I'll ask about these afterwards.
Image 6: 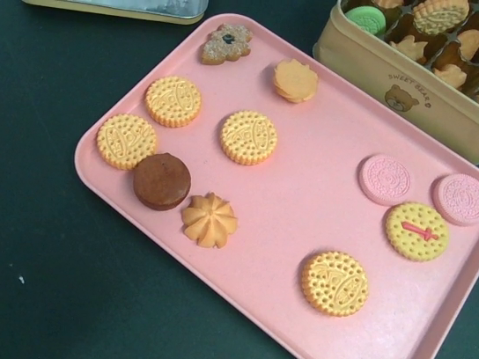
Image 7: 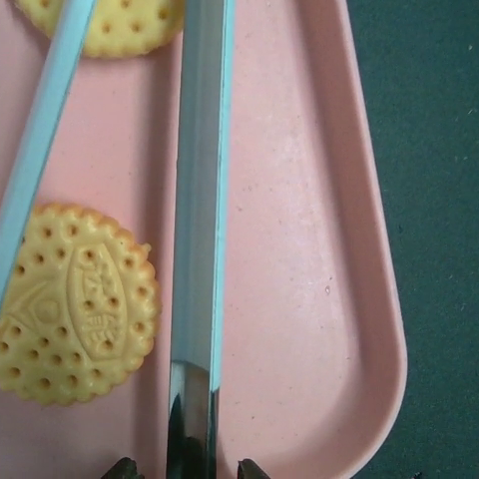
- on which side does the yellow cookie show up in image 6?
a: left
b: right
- b: right
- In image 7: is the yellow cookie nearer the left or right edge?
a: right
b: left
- b: left
